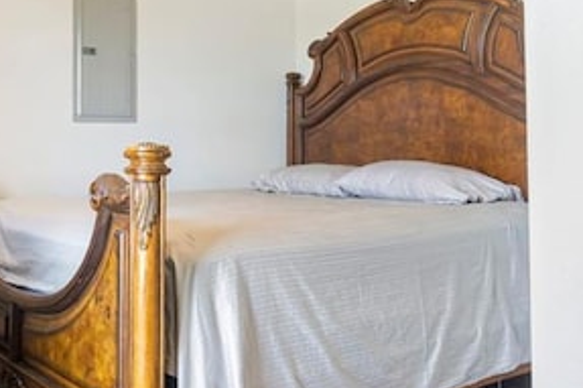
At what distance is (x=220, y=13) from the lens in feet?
14.4

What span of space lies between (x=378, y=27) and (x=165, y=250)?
2659 millimetres

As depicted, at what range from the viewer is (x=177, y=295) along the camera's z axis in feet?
6.07

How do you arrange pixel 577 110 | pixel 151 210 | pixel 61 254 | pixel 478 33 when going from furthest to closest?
1. pixel 478 33
2. pixel 61 254
3. pixel 151 210
4. pixel 577 110

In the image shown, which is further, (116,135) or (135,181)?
(116,135)

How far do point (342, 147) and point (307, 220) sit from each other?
183cm

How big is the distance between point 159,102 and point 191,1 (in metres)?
0.69

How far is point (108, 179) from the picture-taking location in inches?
79.3

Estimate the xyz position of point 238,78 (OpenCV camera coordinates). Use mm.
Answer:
(-348, -756, 4485)

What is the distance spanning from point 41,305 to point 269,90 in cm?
265

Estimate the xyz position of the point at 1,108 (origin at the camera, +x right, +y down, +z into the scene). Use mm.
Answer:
(-1507, -442, 3510)

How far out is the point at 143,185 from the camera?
5.83 ft

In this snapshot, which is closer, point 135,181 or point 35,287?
point 135,181

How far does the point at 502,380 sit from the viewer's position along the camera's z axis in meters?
2.93

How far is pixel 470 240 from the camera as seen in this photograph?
264cm

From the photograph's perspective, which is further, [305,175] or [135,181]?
[305,175]

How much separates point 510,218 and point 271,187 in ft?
4.94

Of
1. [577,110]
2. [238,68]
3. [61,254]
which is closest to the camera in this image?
[577,110]

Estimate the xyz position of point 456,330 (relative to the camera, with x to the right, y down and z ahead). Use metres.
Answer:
(0.57, 0.47, 2.55)

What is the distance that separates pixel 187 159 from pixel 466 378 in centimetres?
226

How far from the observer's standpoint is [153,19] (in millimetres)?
4045

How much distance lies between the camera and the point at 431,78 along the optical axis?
3.81 m

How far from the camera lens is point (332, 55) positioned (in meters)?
4.40
